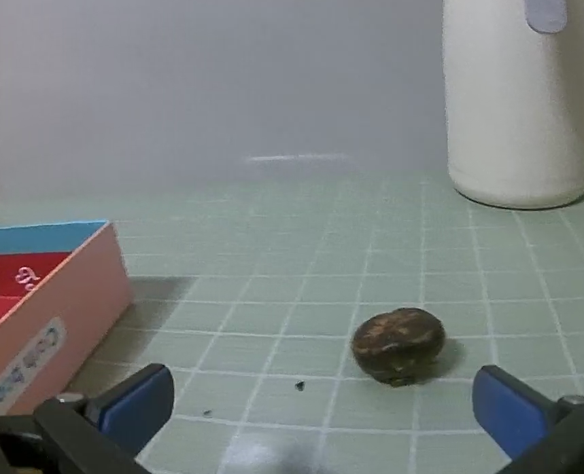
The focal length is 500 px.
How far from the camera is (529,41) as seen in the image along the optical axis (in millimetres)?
317

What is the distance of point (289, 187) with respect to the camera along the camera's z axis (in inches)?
19.88

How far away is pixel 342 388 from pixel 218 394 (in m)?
0.059

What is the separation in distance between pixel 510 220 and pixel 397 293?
13.5 cm

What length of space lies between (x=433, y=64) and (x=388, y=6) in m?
0.075

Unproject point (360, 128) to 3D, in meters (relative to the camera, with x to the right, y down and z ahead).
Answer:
(0.072, -0.115, 0.524)

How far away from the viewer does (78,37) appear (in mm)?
569

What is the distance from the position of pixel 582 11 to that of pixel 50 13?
60.8 centimetres

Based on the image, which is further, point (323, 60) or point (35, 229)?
point (323, 60)

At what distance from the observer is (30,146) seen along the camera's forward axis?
654 millimetres

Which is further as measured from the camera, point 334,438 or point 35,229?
point 35,229

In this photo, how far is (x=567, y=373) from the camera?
20.4 centimetres

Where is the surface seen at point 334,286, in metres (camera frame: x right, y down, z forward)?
(0.026, 0.031, 0.314)

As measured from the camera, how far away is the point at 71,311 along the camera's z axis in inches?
10.14

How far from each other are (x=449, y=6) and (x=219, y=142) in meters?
0.306

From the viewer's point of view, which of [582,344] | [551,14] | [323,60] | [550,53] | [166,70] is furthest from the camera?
[166,70]

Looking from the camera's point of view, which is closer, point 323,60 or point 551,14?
point 551,14

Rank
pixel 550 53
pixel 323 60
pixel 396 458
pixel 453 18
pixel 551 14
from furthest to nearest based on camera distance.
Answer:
1. pixel 323 60
2. pixel 453 18
3. pixel 550 53
4. pixel 551 14
5. pixel 396 458

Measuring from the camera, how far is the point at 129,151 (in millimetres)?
612

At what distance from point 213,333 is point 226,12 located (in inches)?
14.88

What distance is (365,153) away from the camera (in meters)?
0.533

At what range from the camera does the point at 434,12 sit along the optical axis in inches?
17.94

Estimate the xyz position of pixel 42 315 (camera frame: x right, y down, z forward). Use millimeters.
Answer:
(-126, 38, 231)
